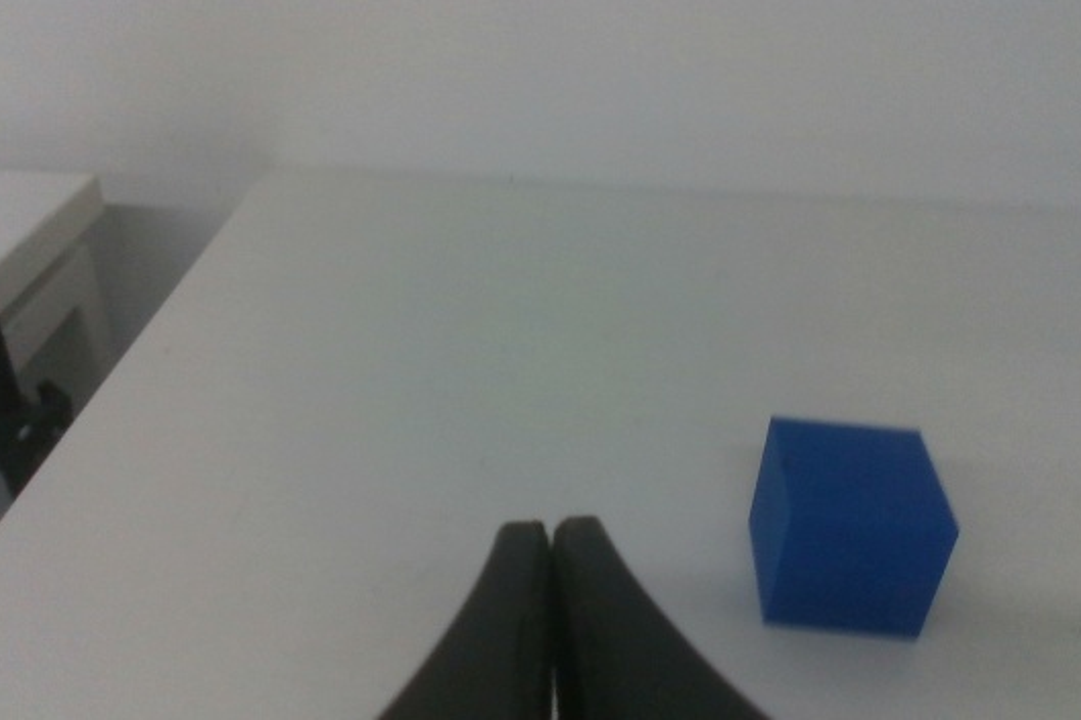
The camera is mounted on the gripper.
From this view, does the blue cube at x=851, y=526 appear wider than 30 millimeters? Answer in JSON. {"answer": true}
Should the blue cube at x=851, y=526 be moved right or left so that it lands in the horizontal middle of the photo? Answer in JSON. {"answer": "left"}
